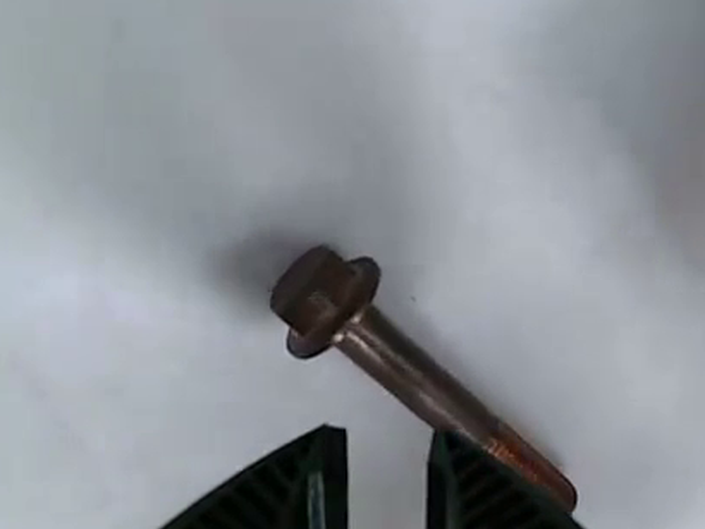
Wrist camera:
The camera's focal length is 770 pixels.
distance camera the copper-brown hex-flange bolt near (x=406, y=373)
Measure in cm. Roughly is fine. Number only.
14

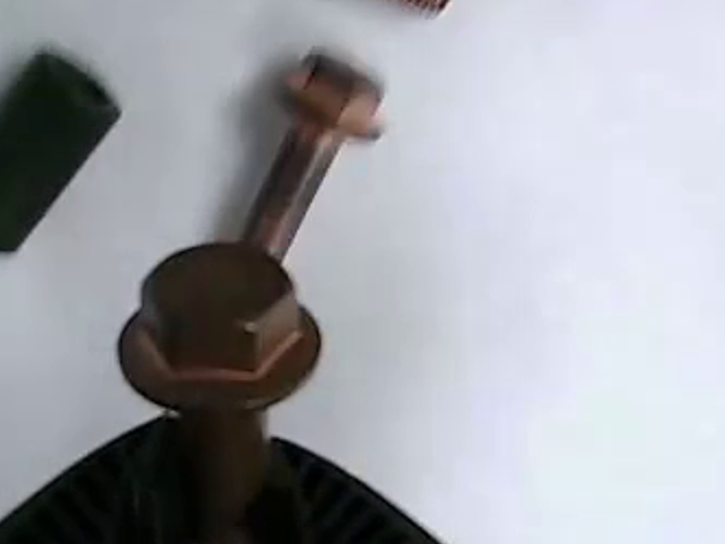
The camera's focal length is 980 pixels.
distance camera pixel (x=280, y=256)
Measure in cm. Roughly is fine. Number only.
19

